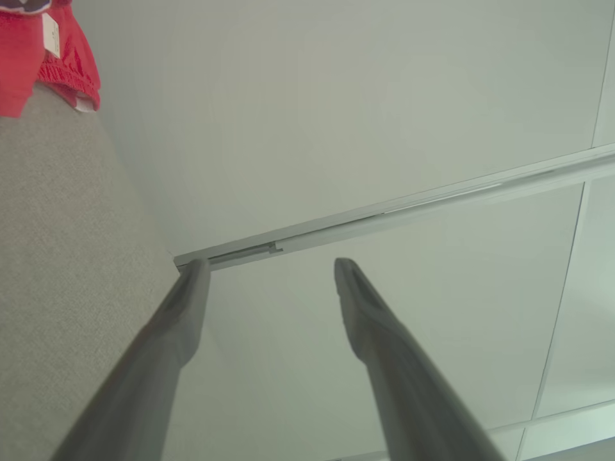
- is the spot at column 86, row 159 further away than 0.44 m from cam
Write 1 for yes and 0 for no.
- 0
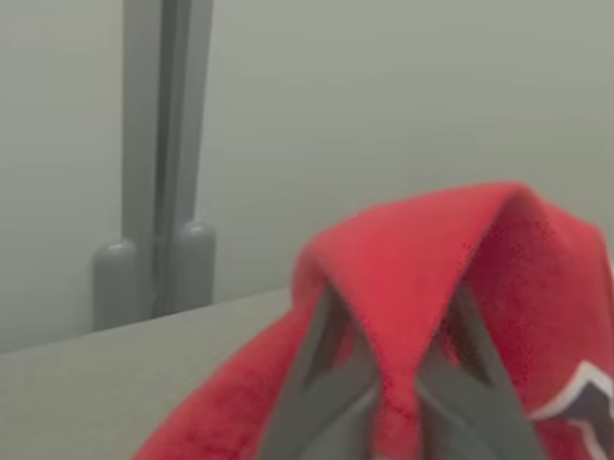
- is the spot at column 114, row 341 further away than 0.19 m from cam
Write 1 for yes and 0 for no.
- 1
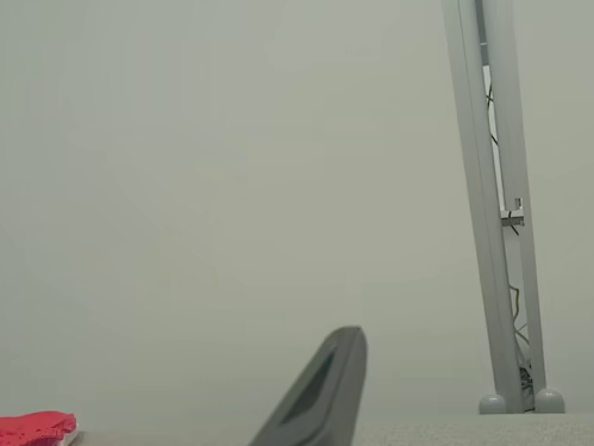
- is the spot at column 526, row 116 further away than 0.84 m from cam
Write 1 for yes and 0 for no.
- 0
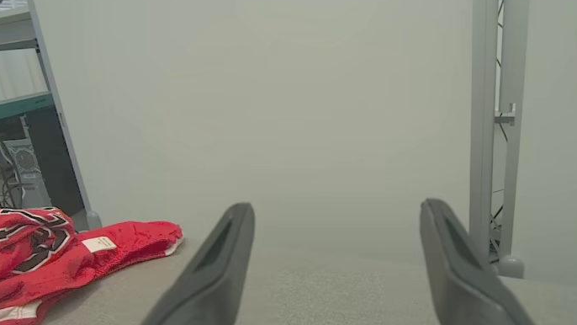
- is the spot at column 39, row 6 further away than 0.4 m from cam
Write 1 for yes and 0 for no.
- 1
